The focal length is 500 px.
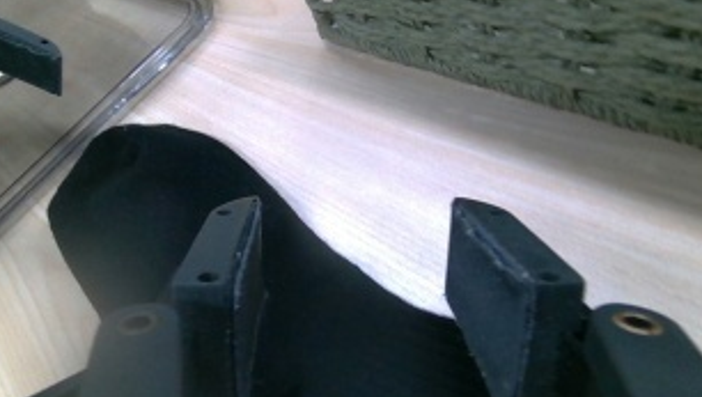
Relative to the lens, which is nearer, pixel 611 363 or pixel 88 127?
pixel 611 363

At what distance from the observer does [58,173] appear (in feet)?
0.782

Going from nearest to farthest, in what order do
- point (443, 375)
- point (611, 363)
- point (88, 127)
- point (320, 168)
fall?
point (611, 363) < point (443, 375) < point (320, 168) < point (88, 127)

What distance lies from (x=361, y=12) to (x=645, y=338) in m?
0.164

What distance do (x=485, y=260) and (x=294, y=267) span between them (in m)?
0.087

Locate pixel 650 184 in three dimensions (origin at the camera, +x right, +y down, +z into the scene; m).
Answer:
(0.084, -0.004, 0.148)

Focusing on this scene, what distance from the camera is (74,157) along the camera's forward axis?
24.1cm

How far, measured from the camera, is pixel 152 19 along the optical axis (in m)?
0.298

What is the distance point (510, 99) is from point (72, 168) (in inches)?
7.55

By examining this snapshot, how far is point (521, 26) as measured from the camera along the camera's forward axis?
155mm

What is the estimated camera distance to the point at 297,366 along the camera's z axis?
0.465ft

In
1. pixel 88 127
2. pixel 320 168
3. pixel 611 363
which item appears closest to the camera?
pixel 611 363

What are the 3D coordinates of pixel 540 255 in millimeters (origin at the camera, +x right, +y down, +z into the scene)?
(29, 9, 80)

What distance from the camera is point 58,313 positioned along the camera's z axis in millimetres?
189

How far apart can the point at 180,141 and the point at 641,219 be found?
0.170m

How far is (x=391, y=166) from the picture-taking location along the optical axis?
18.0 centimetres

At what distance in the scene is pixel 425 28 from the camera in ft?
0.600

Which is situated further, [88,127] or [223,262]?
[88,127]

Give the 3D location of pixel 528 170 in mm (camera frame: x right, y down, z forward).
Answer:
(56, -9, 162)

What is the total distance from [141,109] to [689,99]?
227mm

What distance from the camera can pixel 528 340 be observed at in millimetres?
74

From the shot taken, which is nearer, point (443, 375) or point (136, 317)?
point (136, 317)

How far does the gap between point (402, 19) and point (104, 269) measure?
0.147m
